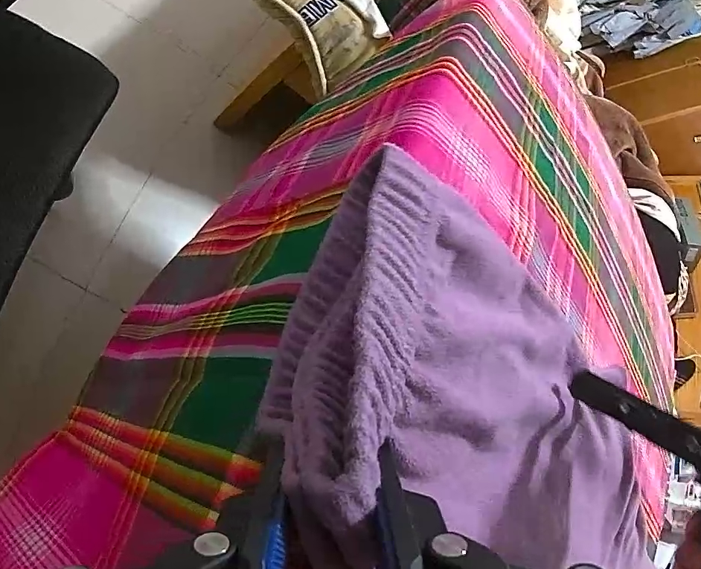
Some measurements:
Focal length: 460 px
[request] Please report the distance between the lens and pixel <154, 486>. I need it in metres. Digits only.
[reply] 0.148
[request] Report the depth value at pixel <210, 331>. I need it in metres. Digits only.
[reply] 0.192
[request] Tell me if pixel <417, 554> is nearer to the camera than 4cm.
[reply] No
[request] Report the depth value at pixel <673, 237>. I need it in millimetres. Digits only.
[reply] 1115
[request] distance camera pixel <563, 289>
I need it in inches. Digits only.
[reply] 12.4
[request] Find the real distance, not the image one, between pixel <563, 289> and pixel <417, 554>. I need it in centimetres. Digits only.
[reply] 28.7
